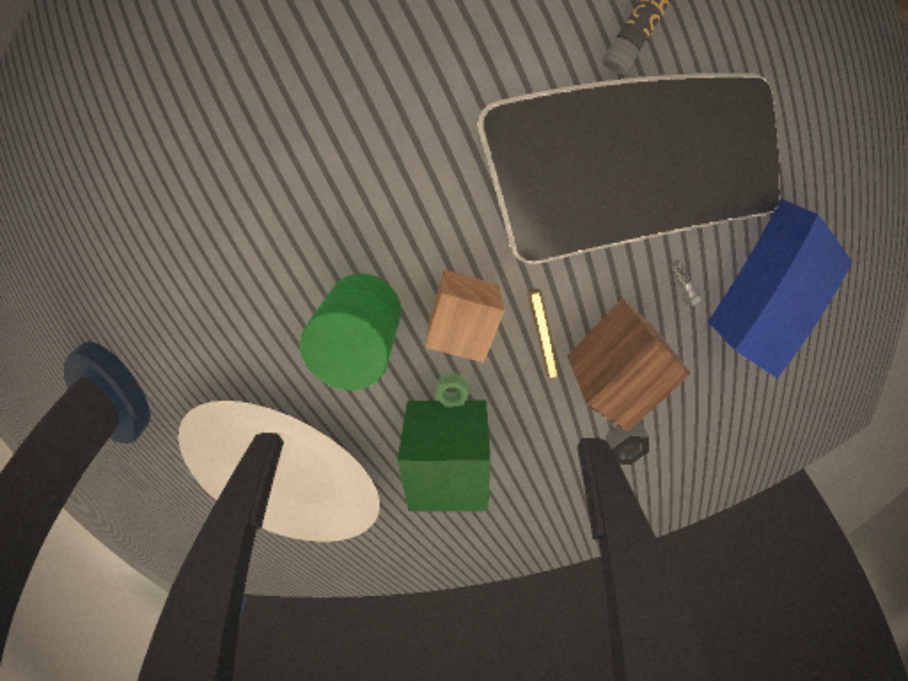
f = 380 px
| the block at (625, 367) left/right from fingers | 8 centimeters right |
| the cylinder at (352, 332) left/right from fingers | 3 centimeters left |
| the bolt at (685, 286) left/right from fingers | 12 centimeters right |
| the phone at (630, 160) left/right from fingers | 8 centimeters right |
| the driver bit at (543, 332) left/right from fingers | 5 centimeters right |
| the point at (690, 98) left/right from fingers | 11 centimeters right |
